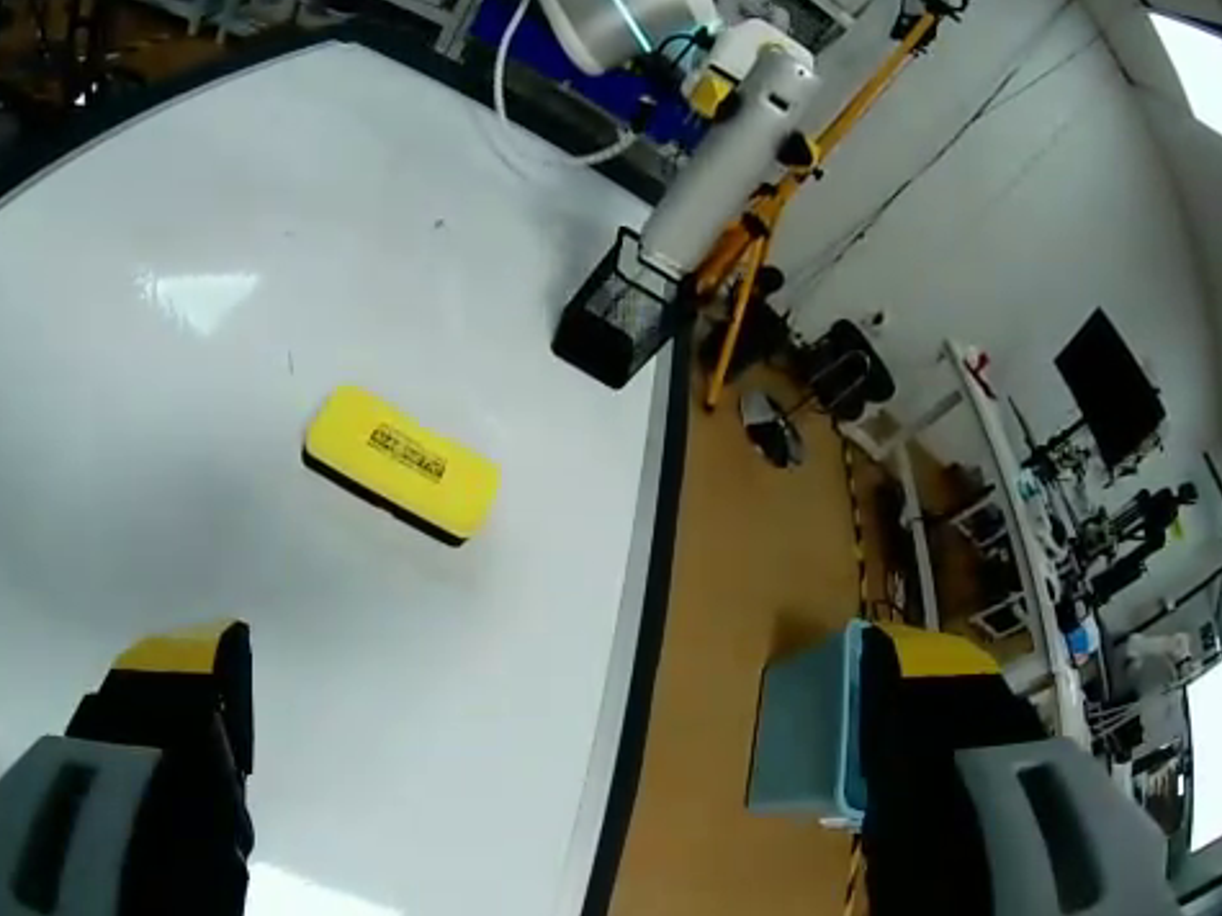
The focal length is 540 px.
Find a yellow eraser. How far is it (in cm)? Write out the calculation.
Position in the image: (425, 477)
Opposite edges: (315, 417), (488, 513)
Size in the image = √((488 − 315)² + (513 − 417)²) = 198 px
Real size ≈ 11.2 cm
Distance from the camera = focal length × real size ÷ size in the image = 540 × 11.2 ÷ 198 = 30.5 cm
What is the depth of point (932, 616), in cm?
167.1
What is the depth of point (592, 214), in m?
0.632
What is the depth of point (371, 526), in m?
0.285
